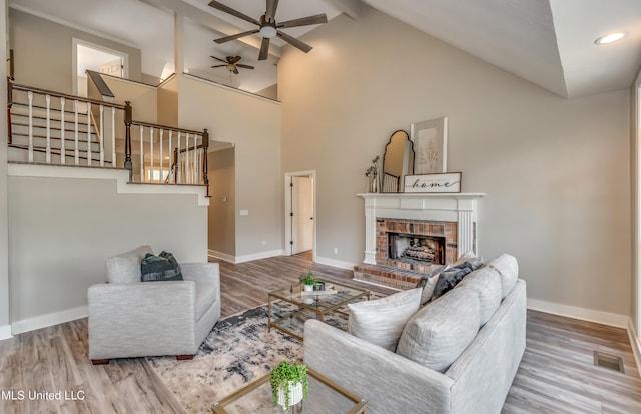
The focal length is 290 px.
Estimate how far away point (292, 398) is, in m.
1.354
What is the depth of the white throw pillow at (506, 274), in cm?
243.8
